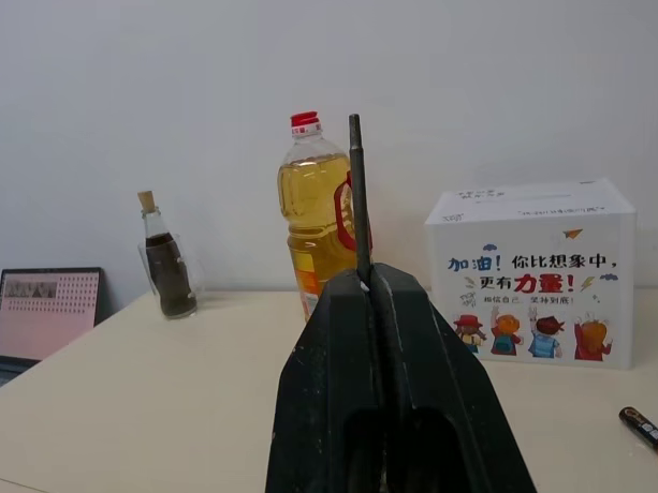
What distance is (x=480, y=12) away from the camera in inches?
18.38

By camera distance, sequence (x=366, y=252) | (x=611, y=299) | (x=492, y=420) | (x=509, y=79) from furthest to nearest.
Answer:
(x=509, y=79), (x=611, y=299), (x=366, y=252), (x=492, y=420)

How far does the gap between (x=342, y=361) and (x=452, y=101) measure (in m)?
0.503

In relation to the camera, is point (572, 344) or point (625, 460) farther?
point (572, 344)

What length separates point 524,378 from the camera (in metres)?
0.394

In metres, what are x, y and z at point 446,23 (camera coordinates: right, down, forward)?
(0.134, -0.257, 0.481)

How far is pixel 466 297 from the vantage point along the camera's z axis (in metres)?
0.412

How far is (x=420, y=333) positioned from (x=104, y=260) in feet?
2.935

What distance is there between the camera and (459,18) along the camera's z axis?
0.475 meters

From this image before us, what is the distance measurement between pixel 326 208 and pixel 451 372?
1.360 feet

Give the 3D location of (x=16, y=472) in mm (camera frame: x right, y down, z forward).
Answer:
(-300, 217, 398)

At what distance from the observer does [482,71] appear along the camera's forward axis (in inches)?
19.12

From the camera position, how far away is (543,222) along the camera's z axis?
36.1cm

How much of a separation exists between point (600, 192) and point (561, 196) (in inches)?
1.32

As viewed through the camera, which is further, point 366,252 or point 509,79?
point 509,79

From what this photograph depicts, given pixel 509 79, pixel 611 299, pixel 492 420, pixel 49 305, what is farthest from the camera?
pixel 49 305

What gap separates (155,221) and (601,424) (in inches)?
23.09

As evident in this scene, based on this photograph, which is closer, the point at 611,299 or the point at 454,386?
the point at 454,386

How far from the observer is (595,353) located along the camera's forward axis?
386mm

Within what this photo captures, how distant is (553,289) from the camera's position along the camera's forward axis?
1.243ft

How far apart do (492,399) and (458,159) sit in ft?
1.636

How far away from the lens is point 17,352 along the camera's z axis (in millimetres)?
907

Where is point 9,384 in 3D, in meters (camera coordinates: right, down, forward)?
(-0.428, 0.185, 0.553)
